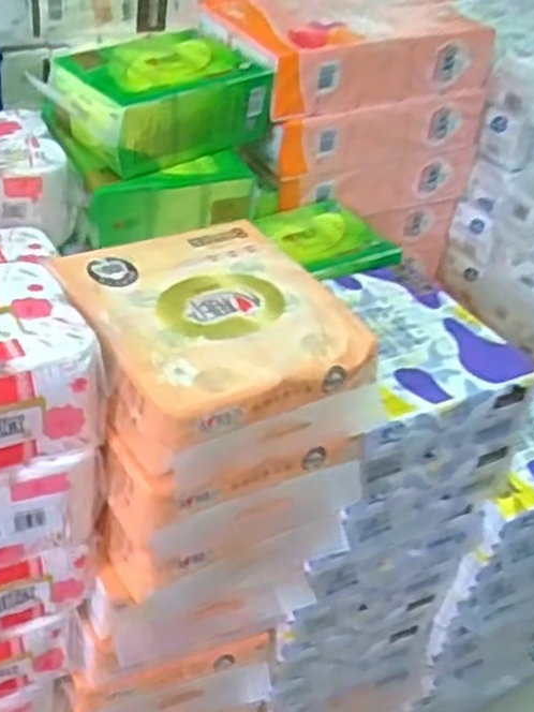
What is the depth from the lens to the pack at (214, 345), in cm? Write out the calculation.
Edges: (110, 409), (350, 310)
True size across the view ~ 27.1 cm
Size in pixels = sqrt((350 - 110)**2 + (409 - 310)**2) = 260 px
Focal length ~ 820 px
Distance from the camera = focal length * true size / size in pixels = 820 * 27.1 / 260 = 85.5 cm
